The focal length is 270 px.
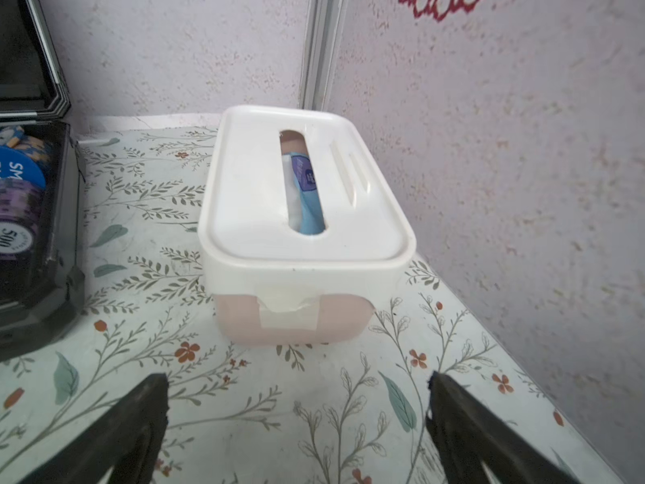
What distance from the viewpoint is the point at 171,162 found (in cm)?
31.7

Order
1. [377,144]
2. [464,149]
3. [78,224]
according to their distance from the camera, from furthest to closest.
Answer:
[377,144] > [464,149] > [78,224]

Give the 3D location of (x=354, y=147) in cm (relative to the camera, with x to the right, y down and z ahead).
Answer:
(2.6, -7.6, 23.4)

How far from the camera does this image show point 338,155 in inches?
8.53

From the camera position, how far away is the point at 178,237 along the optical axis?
0.241 meters

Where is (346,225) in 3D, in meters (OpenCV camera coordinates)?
(0.014, -0.010, 0.167)

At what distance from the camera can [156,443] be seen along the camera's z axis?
8.7 cm

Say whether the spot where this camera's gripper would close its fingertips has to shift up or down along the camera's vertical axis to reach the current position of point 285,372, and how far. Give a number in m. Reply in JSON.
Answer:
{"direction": "down", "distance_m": 0.033}

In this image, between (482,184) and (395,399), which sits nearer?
(395,399)

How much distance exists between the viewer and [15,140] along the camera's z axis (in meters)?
0.209

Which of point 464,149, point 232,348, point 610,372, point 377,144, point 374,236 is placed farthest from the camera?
point 377,144

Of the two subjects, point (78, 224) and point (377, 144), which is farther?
point (377, 144)

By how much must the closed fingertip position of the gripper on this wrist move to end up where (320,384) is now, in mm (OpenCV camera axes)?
(6, 40, 88)

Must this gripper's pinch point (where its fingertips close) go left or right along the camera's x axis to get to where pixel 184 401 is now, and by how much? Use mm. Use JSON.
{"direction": "left", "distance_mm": 77}

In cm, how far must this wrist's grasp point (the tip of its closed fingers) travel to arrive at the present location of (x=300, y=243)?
7.3

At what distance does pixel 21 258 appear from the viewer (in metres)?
0.187

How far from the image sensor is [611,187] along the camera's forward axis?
208 millimetres

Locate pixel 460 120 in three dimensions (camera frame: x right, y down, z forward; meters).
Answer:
(0.139, -0.115, 0.287)

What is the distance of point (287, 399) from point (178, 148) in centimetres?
31.6

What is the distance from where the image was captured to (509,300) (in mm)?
282

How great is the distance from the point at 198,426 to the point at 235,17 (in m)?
0.451

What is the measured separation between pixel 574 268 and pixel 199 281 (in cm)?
30.2

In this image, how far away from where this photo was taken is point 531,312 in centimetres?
26.8

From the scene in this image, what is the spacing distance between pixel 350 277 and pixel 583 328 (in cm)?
22.0

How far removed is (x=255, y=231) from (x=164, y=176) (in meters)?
0.218

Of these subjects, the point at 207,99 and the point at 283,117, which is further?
the point at 207,99

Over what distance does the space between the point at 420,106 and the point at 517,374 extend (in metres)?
0.264
